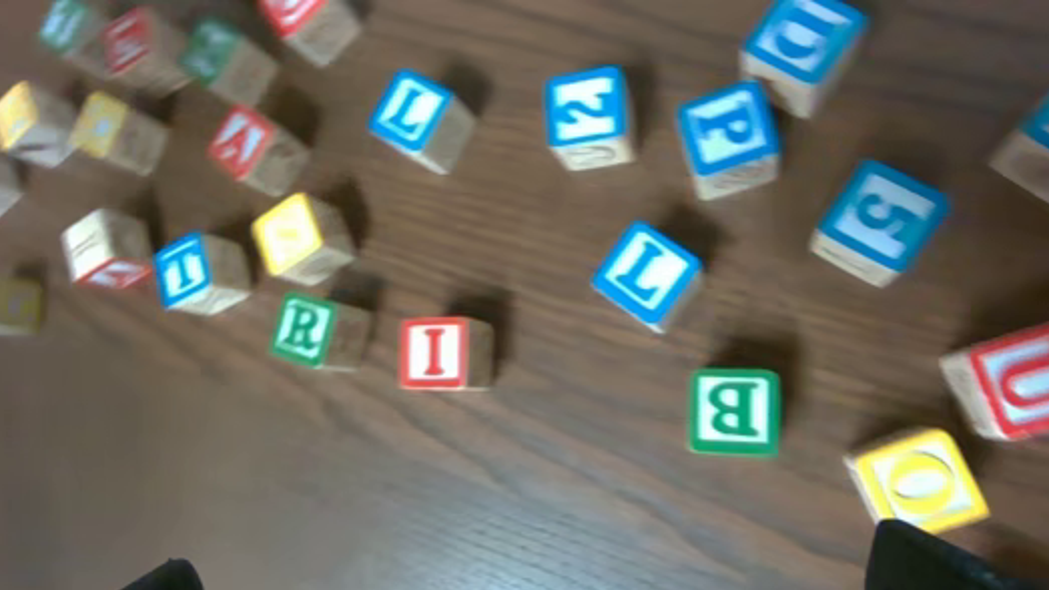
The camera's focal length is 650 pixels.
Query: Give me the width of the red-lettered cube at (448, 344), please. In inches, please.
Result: That'd be about 1.5 inches.
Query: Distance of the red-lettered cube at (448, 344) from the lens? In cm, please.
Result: 27.0 centimetres or so.
